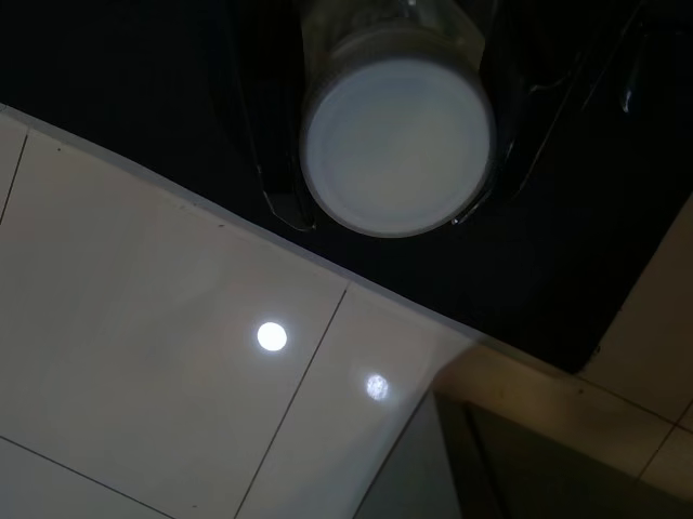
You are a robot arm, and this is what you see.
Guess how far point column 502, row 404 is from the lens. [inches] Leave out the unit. 31.4
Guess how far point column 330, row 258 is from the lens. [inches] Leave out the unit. 29.6
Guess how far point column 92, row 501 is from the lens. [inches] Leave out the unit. 34.7
